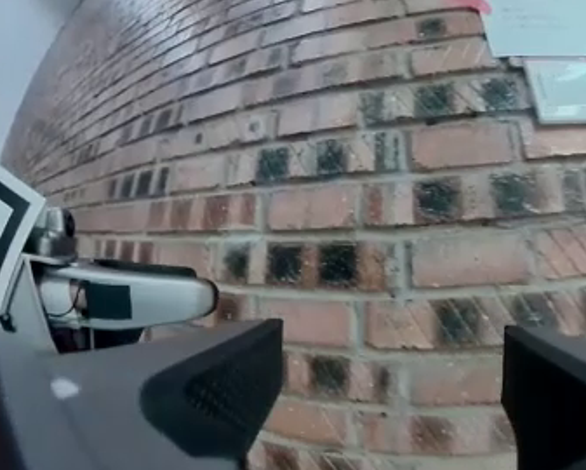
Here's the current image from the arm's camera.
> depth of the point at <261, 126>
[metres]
around 0.354 m
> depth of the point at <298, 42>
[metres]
around 0.353 m
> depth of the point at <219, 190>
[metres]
around 0.373 m
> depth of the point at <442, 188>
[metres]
around 0.226 m
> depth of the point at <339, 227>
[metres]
around 0.277 m
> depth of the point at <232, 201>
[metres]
around 0.359 m
